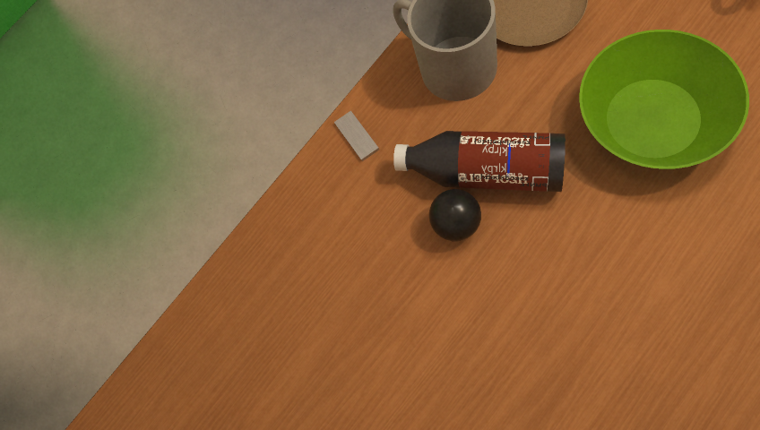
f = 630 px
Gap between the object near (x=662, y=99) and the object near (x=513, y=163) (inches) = 0.9
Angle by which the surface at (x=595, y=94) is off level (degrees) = 55
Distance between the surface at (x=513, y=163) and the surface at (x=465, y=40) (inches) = 8.2
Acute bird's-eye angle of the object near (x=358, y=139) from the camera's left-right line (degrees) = 57
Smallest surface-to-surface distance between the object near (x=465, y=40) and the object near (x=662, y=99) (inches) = 4.0
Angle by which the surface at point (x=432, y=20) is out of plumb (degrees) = 0
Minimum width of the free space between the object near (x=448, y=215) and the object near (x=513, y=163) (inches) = 0.2
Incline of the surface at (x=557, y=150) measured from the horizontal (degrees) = 1
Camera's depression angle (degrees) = 67
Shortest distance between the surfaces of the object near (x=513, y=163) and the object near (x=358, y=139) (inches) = 1.4
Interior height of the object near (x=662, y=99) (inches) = 1.8
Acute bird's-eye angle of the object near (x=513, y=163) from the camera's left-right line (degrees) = 7
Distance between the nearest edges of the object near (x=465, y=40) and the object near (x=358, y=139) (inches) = 3.7
